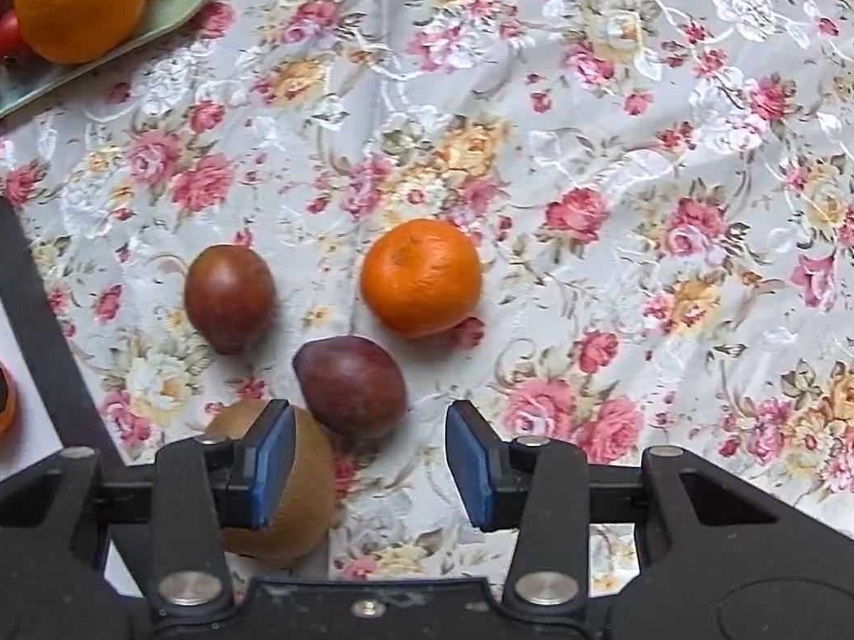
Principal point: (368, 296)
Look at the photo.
Find the mandarin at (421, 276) in the camera frame (x right, y down, z forward) and report its coordinates in cm.

(1.6, 0.4, 20.3)

